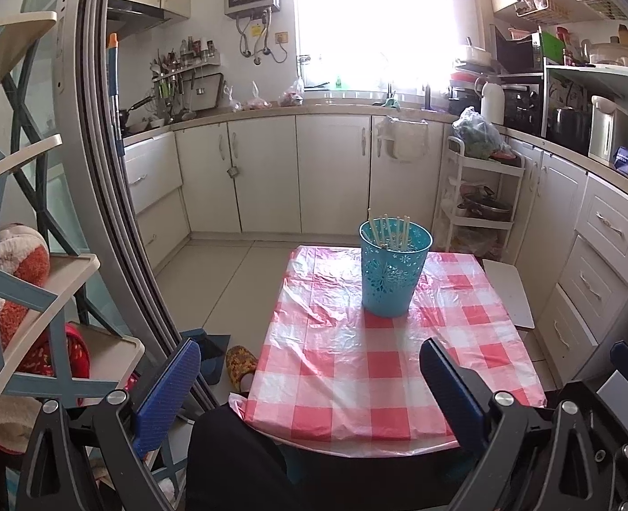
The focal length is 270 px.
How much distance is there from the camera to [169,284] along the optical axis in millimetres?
1319

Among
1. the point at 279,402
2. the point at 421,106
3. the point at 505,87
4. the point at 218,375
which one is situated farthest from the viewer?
the point at 421,106

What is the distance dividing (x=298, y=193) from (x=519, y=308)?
1.187m

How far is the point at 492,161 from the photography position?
3.136 ft

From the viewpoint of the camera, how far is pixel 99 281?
0.420m

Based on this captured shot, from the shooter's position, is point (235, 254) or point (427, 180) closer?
point (427, 180)

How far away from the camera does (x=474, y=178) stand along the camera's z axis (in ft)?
3.946

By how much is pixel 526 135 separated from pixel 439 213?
64.5 cm

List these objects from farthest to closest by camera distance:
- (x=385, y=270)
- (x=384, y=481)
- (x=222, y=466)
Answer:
(x=384, y=481) > (x=385, y=270) > (x=222, y=466)

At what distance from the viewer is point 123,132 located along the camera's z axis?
114.1cm

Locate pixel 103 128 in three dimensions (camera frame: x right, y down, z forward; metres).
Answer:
(-0.324, -0.200, 0.295)

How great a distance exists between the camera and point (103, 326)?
353mm

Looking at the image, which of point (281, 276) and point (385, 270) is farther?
point (281, 276)

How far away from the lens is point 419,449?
0.285m

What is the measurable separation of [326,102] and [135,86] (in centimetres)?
145.1

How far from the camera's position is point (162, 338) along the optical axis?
0.494 m

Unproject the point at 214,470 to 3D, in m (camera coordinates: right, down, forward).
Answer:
(-0.121, 0.261, 0.240)

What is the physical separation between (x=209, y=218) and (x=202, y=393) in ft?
3.919

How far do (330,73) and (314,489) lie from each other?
7.046 ft

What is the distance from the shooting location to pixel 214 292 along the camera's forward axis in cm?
126.3

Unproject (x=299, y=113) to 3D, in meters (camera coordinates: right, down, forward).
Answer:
(-0.069, -0.704, 1.223)

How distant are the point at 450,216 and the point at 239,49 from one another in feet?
5.659
